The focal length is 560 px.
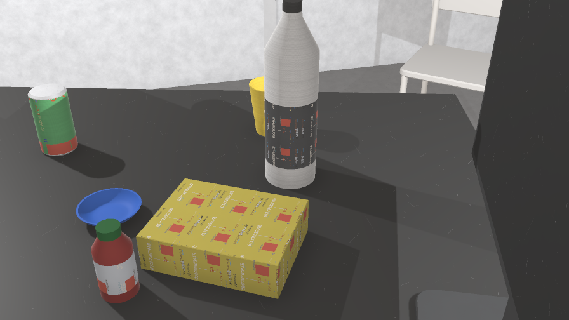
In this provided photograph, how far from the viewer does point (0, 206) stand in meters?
0.919

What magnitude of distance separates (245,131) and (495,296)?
1.937 feet

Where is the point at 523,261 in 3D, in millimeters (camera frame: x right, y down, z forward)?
(235, 100, 555)

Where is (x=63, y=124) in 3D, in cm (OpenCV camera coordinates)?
(-40.4, -6.4, 103.1)

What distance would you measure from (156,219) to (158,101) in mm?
530

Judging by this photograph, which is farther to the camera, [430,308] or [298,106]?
[298,106]

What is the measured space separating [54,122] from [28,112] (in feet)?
0.797

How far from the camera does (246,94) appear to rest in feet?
4.261

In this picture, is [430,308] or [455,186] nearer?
[430,308]

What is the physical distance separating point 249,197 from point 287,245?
0.123 m

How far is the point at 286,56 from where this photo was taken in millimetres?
847

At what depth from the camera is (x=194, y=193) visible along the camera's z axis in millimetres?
850

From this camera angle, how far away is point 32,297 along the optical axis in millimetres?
742

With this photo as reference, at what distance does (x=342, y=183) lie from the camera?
3.216 ft

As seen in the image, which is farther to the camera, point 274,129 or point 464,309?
point 274,129

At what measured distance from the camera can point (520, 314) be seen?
0.551 m

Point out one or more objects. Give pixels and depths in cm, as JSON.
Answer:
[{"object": "box", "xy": [225, 237], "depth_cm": 76.1}, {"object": "bowl", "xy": [108, 206], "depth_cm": 91.3}, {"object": "bottle", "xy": [114, 262], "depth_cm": 70.1}]

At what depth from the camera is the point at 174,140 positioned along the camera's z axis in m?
1.113
